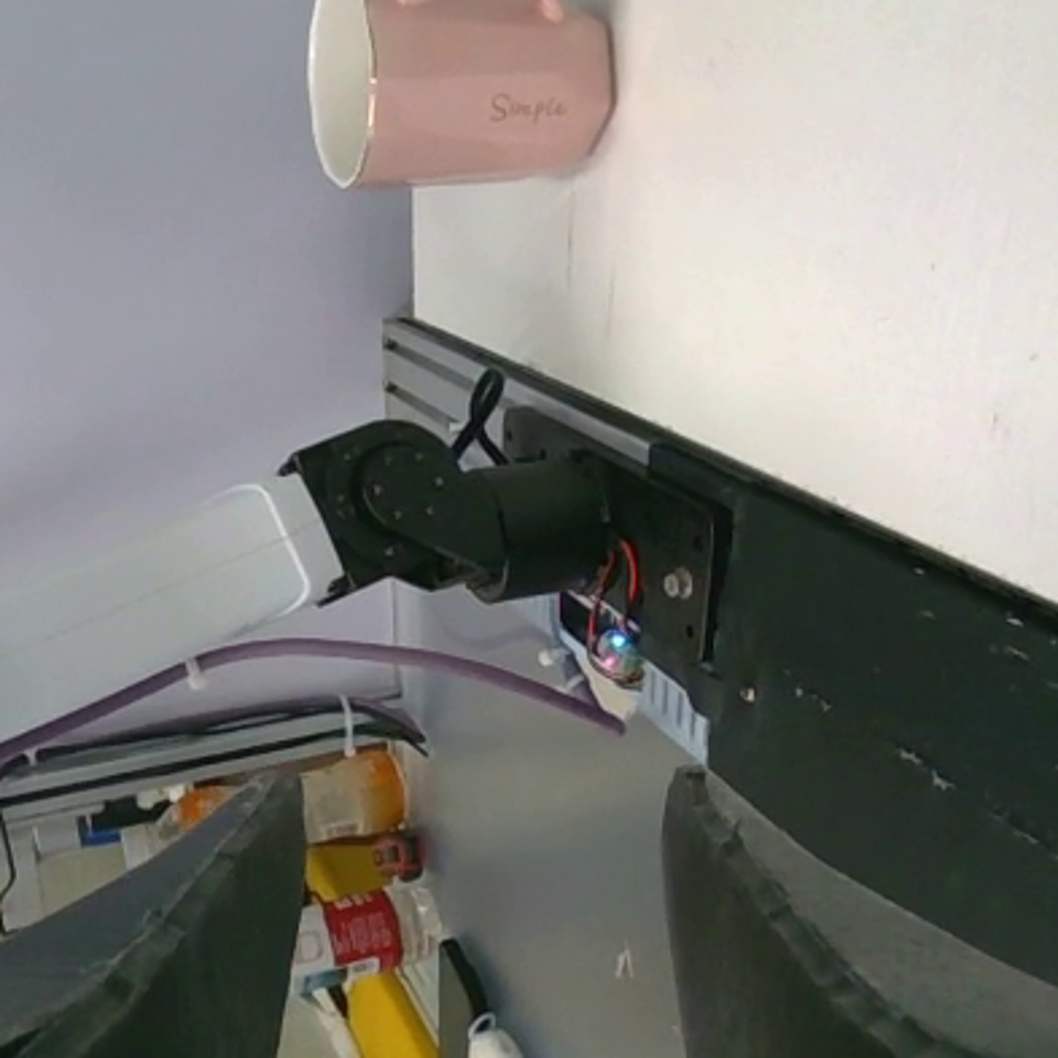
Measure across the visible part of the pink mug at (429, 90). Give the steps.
Real size ≈ 12.6 cm
Opposite edges: (310, 90), (612, 90)
Size in pixels = 612 − 310 = 302 px
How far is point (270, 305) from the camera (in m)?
0.763
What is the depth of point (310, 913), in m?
0.878
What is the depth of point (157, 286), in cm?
72.9
